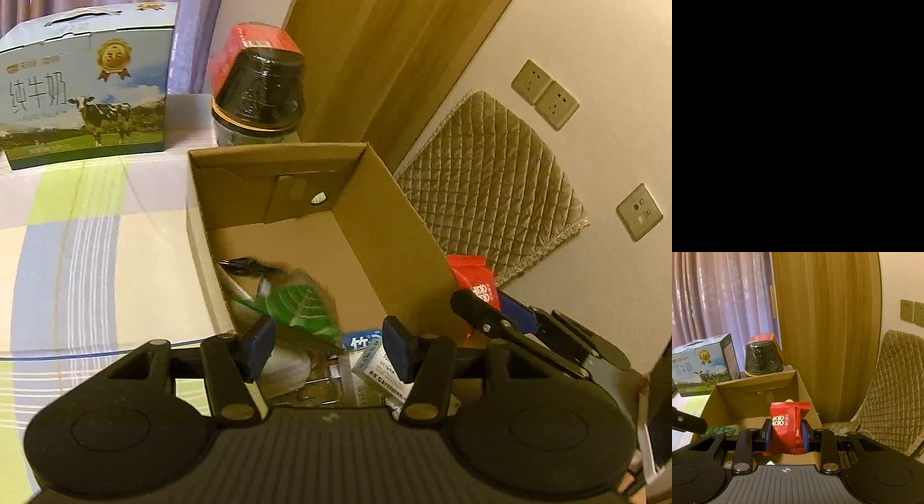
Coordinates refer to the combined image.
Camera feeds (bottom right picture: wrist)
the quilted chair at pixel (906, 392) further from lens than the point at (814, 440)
yes
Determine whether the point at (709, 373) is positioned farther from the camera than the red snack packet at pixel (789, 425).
yes
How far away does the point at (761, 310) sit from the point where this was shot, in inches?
49.3 inches from the camera.
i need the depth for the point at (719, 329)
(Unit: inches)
Close to 51.5 inches.
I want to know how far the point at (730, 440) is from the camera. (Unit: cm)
8.1 centimeters or so.
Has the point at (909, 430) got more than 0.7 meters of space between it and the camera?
no
